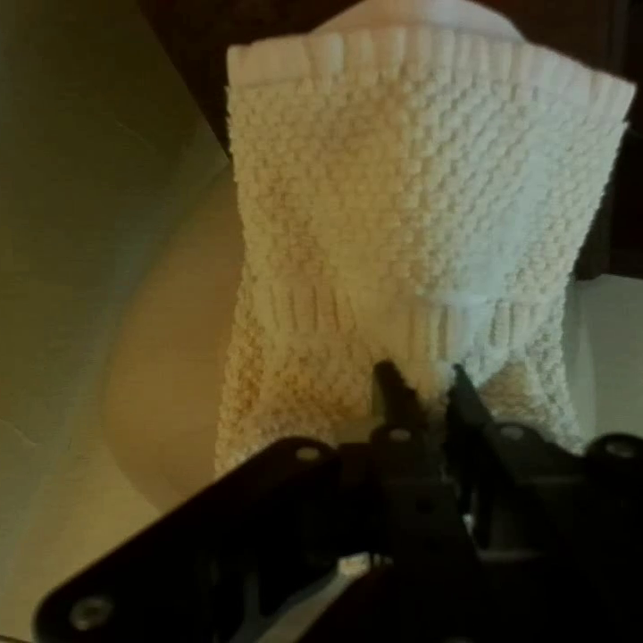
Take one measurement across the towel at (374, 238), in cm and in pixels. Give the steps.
Real size ≈ 8.4 cm
Edge pixels: (241, 234), (582, 245)
Size in pixels = √((582 - 241)² + (245 - 234)²) = 341 px
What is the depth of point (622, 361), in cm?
45.4
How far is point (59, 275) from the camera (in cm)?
54.2
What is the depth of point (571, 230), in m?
0.16
